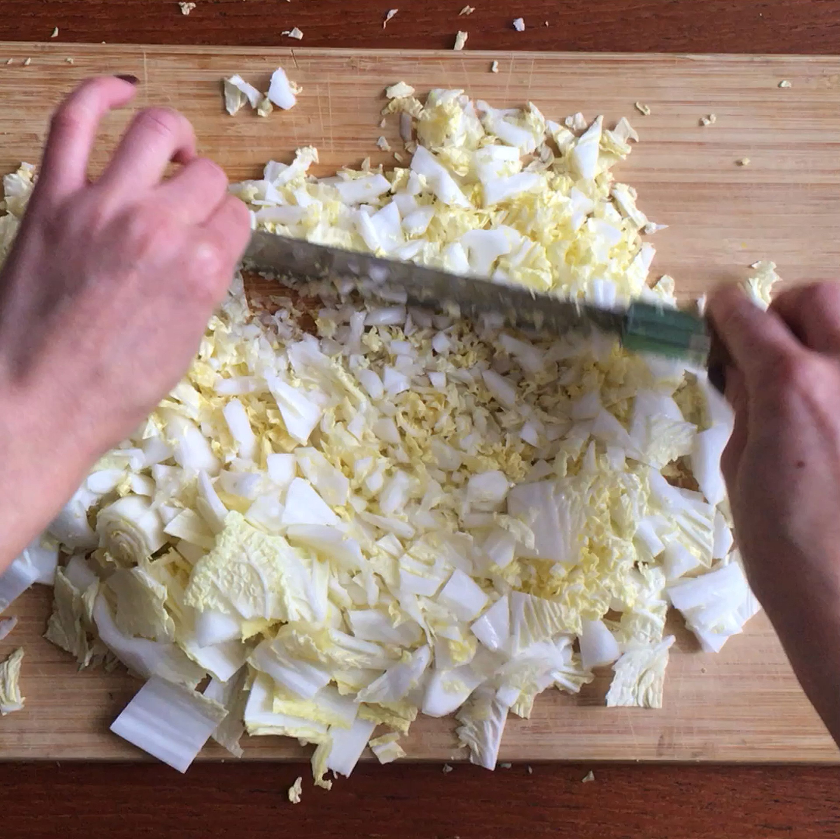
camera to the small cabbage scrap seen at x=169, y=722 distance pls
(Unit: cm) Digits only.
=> 52
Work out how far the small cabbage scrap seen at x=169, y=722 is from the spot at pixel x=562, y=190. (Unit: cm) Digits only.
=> 29
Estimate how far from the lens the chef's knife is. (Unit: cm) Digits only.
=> 52
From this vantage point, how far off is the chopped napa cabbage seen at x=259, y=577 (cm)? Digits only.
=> 50
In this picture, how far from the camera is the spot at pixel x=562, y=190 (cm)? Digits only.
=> 54
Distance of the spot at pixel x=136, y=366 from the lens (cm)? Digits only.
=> 42
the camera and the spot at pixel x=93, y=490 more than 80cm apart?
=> nope
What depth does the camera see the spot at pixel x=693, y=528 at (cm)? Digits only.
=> 53
